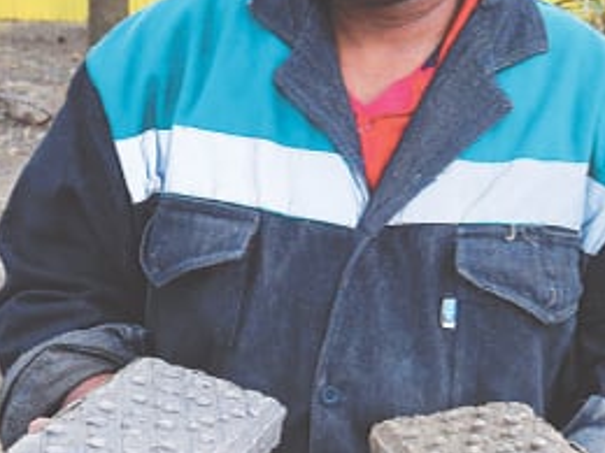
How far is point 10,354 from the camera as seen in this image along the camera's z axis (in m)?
1.84

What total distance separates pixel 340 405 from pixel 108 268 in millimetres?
383

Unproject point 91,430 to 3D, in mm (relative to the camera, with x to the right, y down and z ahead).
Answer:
(-232, 230, 1616)

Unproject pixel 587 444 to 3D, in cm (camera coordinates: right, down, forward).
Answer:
(34, 26, 163)

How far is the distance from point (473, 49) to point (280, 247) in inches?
13.3

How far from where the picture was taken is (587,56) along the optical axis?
1705 mm

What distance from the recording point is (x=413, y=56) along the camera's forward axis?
1.75 metres

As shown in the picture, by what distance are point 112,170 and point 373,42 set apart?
357 mm

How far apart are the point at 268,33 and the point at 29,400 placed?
1.75 feet

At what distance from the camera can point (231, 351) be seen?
5.55 ft

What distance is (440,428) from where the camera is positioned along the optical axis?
156 centimetres

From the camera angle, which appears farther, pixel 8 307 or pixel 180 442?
pixel 8 307

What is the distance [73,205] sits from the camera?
1.76 m

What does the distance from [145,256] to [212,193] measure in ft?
0.40

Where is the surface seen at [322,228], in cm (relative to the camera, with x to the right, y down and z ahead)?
(2, 0, 162)

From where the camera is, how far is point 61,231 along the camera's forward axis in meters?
1.78

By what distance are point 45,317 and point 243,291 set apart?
0.29 m

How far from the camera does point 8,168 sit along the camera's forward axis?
8736 mm

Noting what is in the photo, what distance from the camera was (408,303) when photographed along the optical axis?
5.29ft
